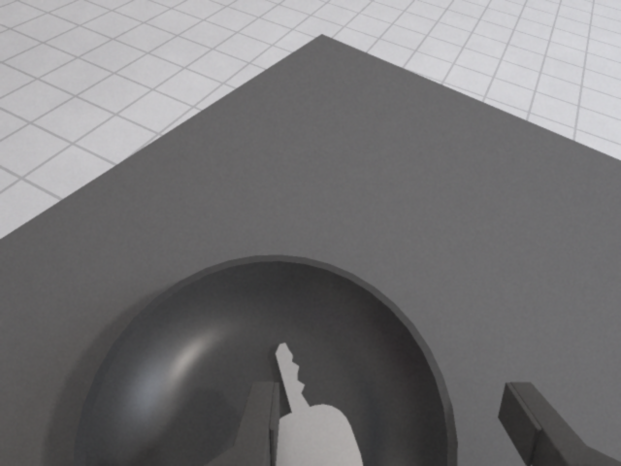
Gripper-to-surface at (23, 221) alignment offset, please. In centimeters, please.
Left by 15 centimetres; up by 3 centimetres

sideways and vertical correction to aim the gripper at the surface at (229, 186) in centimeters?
Left by 6 centimetres; up by 4 centimetres

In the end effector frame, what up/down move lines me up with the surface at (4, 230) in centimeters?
Up by 3 centimetres

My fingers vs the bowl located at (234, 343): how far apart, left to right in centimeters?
Left by 5 centimetres

